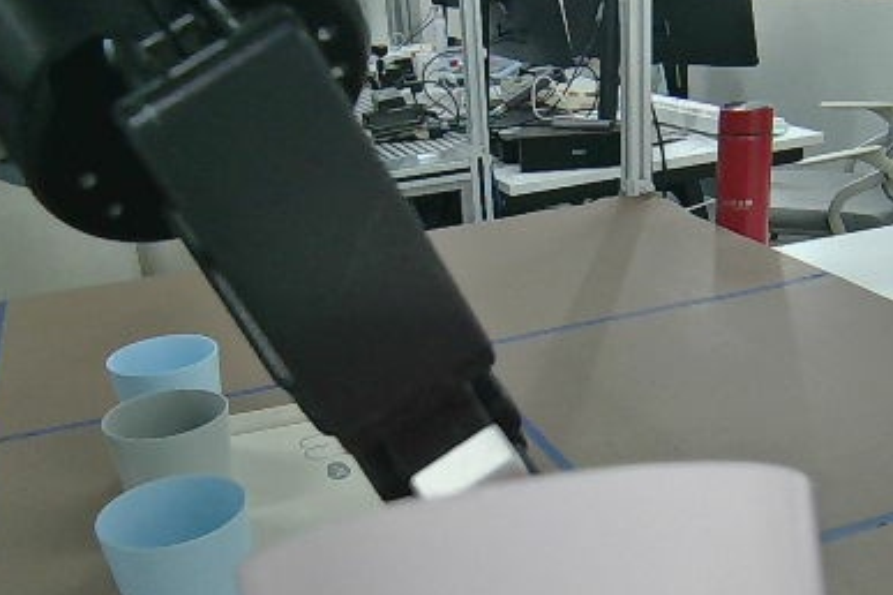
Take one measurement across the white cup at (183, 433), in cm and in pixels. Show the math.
Physical size: about 7.2 cm
Opposite edges: (106, 445), (230, 427)
Apparent size = sqrt((230 - 106)^2 + (445 - 427)^2) = 125 px
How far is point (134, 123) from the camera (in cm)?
17.9
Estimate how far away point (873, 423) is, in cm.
76.7
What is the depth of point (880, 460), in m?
0.717
